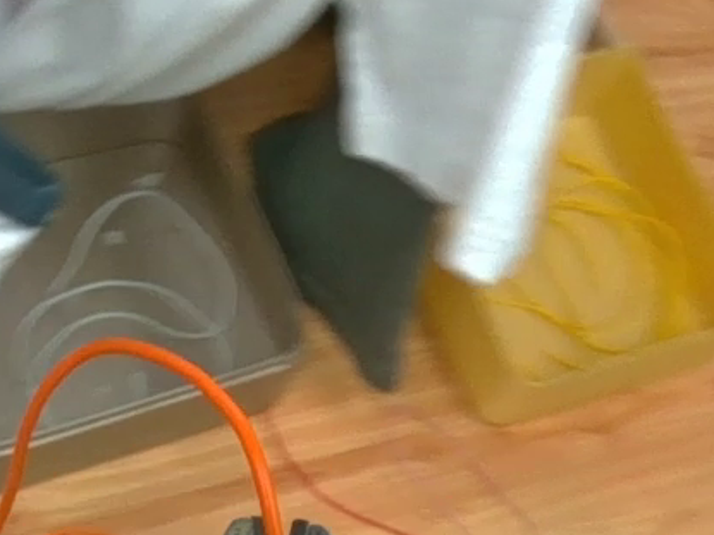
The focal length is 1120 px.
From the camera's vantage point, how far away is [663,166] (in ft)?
2.38

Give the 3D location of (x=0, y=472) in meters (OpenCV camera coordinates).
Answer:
(-0.170, 0.098, 0.516)

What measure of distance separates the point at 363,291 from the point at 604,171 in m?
0.27

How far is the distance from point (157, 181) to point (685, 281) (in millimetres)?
333

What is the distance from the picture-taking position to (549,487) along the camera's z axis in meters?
0.63

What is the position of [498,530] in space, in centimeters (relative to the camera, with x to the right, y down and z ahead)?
(7.6, 14.5, 60.4)

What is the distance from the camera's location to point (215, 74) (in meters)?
0.52

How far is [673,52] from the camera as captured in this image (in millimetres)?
845

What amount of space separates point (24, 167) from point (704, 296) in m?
0.46

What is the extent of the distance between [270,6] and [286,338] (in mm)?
187

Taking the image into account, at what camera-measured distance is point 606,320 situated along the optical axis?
0.70m

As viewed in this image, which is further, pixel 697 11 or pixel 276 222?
pixel 697 11

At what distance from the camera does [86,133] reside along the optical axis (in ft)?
2.12

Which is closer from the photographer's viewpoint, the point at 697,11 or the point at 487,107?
the point at 487,107

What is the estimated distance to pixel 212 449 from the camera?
0.58 meters

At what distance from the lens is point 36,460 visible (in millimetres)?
521

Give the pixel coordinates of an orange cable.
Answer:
(129,348)
